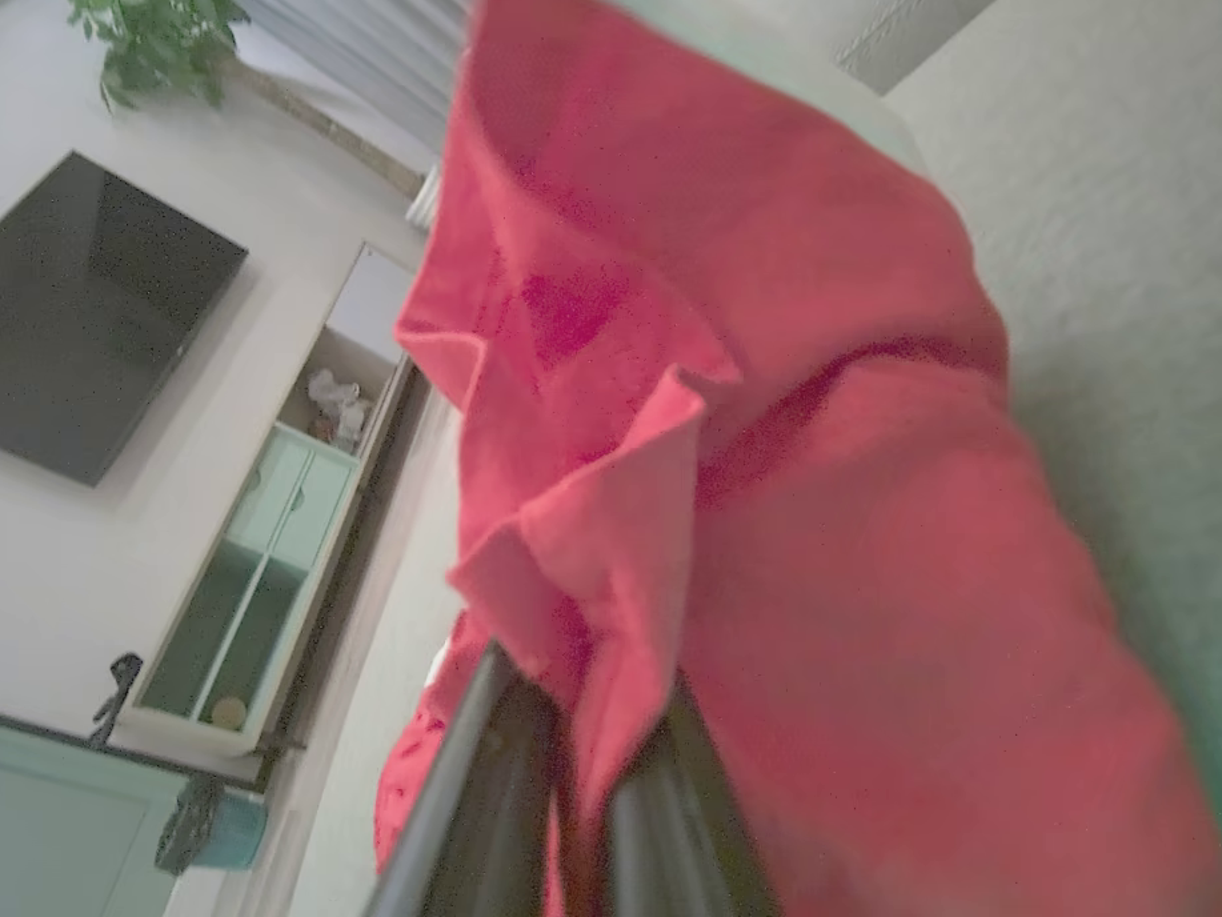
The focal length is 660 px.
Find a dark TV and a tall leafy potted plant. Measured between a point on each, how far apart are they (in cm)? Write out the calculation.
Dark TV: pixel (31, 355), depth ~ 208.9 cm
Tall leafy potted plant: pixel (155, 5), depth ~ 258.5 cm
Difference in the image plane ~ 153.6 cm
Depth difference = 258.5 - 208.9 = 49.6 cm
Distance = sqrt(difference in the image plane**2 + depth difference**2) = sqrt(153.6**2 + 49.6**2) = 161.4 cm
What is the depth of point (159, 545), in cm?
215.5
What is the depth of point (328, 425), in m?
2.635
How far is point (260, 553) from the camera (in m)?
2.062
